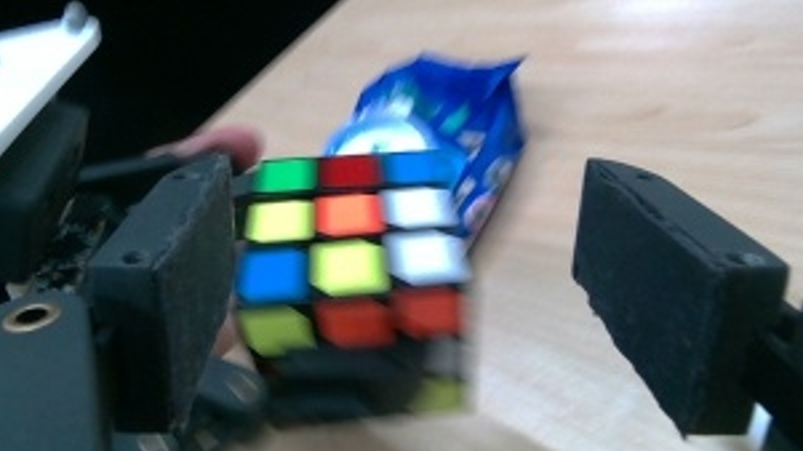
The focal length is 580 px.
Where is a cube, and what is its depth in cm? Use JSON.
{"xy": [356, 265], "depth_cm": 13.3}
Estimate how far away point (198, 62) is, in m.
1.142
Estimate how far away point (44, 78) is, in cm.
13.1
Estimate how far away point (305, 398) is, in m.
0.141
